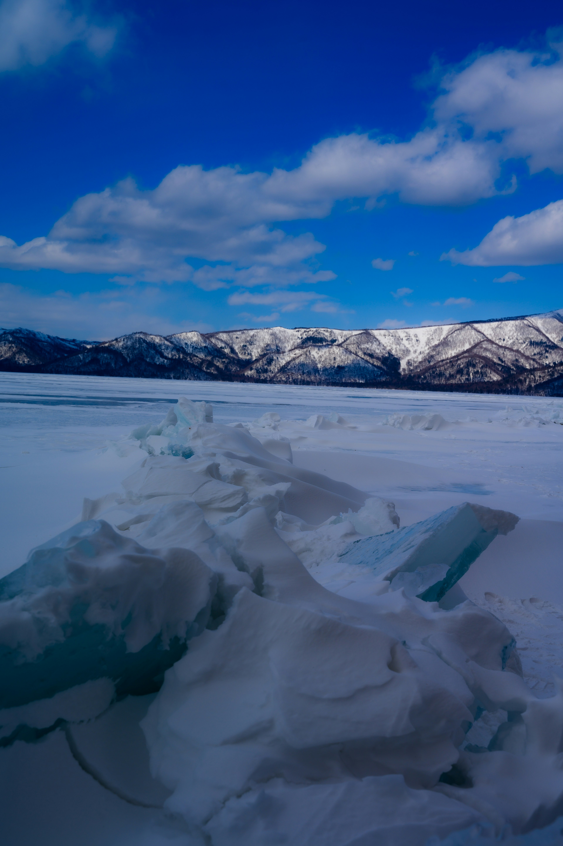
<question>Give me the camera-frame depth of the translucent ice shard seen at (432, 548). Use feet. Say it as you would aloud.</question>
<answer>Eight feet.</answer>
